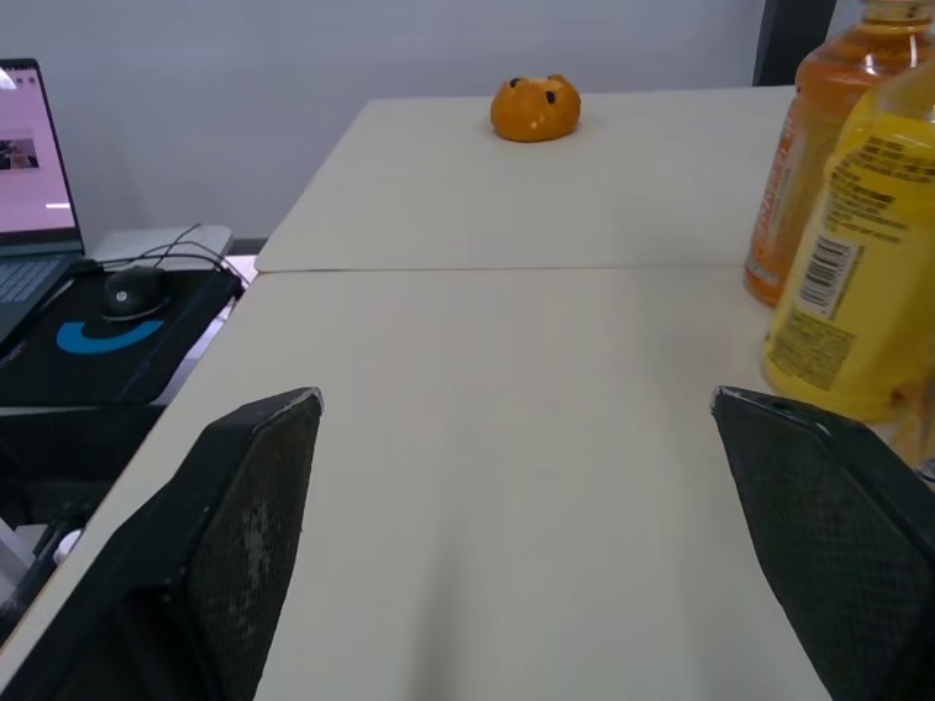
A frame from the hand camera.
**Question:** To grasp the orange toy, what opening width is needed (m)? A rough figure will do. Number only.
**Answer:** 0.05

**Question:** How long is the orange toy in actual size (m)? A rough figure will do. Number only.
**Answer:** 0.08

**Question:** From the yellow bottle at (852,335), how far is the orange toy at (533,108) (m)? A rough figure will do. Number only.
**Answer:** 0.38

**Question:** Let me know the depth of the yellow bottle at (852,335). [m] A rough figure will do. Number only.
**Answer:** 0.21

